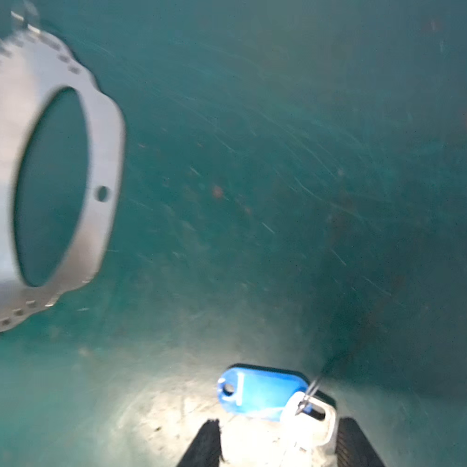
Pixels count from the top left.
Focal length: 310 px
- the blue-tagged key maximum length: 3.9 cm
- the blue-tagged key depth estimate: 15.9 cm
